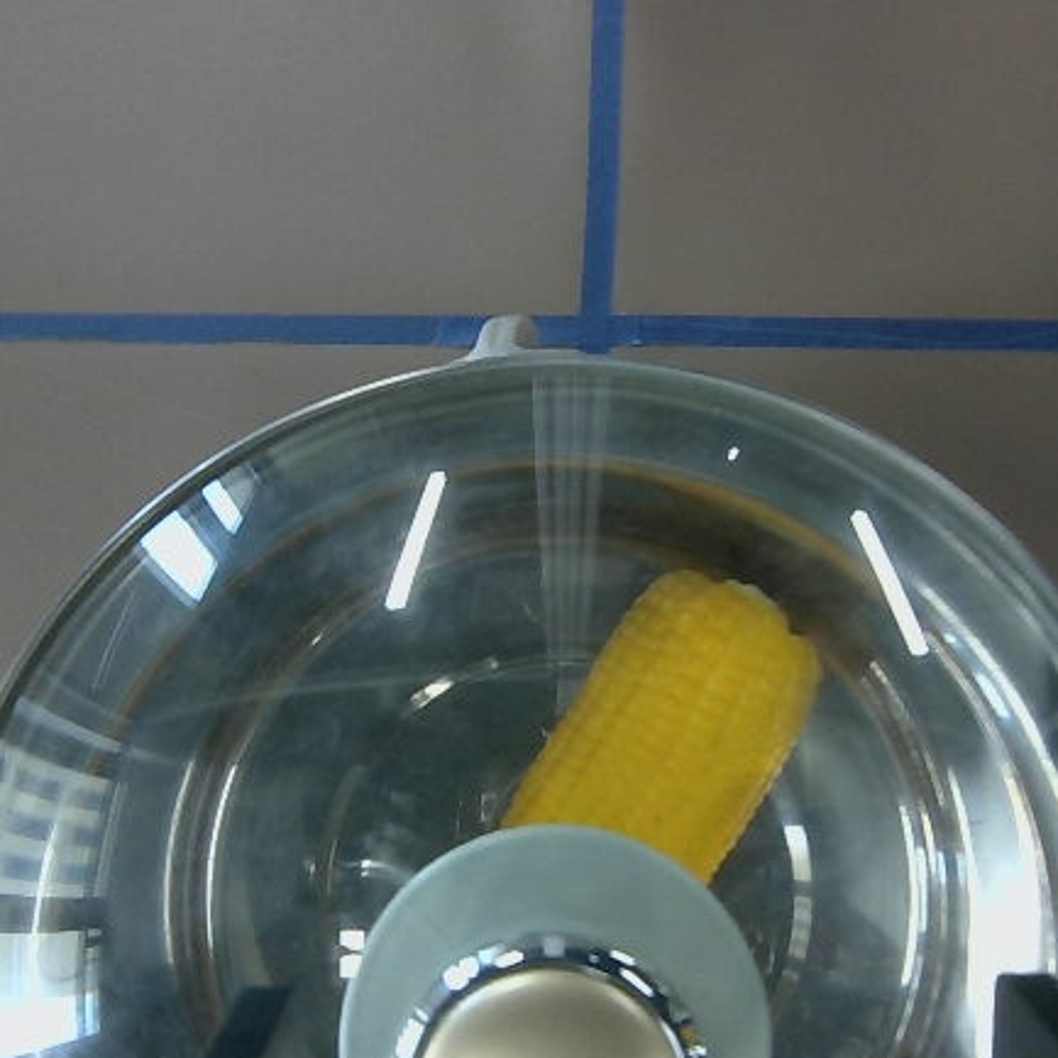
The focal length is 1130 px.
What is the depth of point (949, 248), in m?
0.355
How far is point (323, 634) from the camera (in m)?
0.279
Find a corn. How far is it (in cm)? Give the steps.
Pixel: (670, 751)
Endpoints: (586, 680), (765, 790)
Apparent span = √((765 - 586)² + (790 - 680)²) = 210 px
Physical span ≈ 4.9 cm
Distance from the camera = focal length × physical span / apparent span = 1130 × 4.9 / 210 = 26.4 cm
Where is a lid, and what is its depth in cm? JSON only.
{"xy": [299, 685], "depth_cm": 28.5}
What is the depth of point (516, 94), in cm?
36.4
